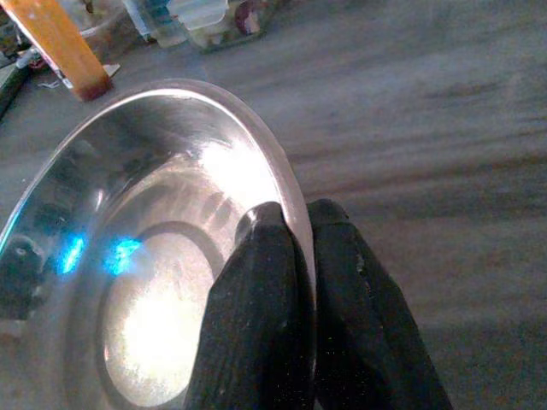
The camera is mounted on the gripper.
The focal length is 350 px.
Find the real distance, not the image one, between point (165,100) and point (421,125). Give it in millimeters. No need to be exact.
~139 mm
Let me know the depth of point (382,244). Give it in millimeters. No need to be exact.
~148 mm
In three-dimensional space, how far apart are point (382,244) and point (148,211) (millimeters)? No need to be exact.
~106 mm
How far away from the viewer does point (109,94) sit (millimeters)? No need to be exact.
~394 mm
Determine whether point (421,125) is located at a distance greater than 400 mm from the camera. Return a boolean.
False
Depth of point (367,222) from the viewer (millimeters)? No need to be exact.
~158 mm
